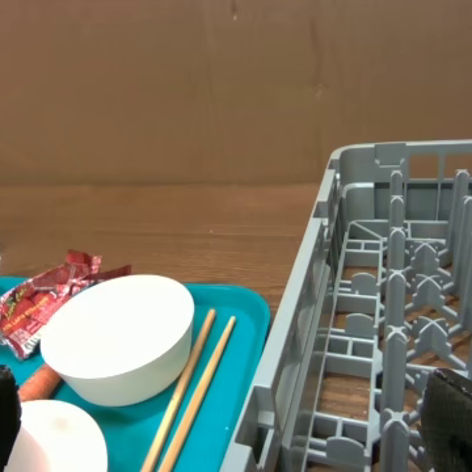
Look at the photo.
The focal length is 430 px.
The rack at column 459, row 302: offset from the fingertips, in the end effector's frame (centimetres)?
19.5 cm to the right; 12.3 cm down; 22.2 cm forward
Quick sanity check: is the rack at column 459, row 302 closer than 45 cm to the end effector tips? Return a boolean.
True
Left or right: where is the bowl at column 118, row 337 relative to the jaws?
Left
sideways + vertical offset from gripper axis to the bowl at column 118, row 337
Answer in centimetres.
7.9 cm to the left; 13.8 cm down
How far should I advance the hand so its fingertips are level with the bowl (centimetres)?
19.3 cm
